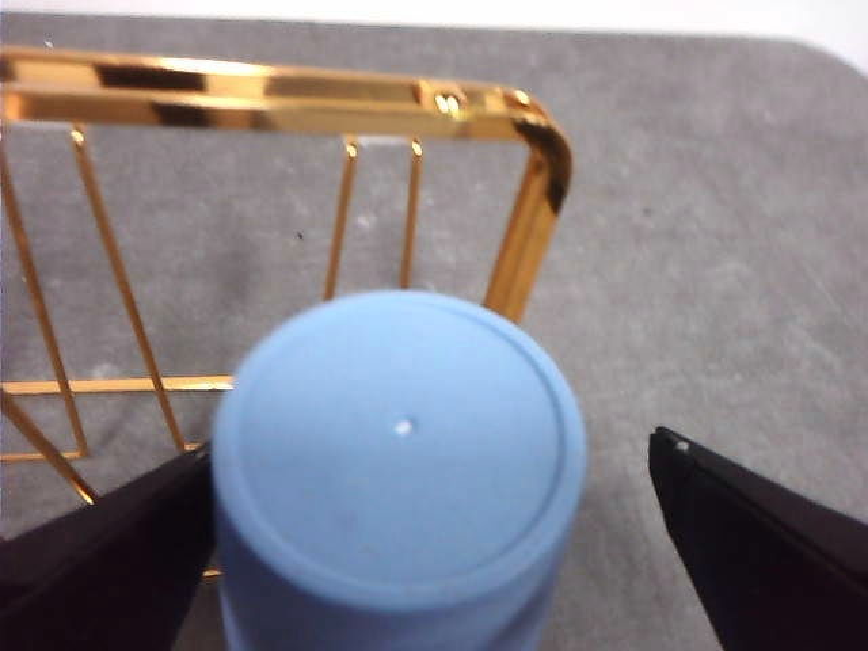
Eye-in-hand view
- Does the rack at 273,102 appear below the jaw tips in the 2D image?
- No.
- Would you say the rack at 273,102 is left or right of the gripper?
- I'd say left.
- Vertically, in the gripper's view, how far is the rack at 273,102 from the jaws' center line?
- The rack at 273,102 is 7 centimeters up.
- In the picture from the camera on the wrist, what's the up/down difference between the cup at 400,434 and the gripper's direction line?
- Target offset 2 centimeters up.
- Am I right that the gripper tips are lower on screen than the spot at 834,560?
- No.
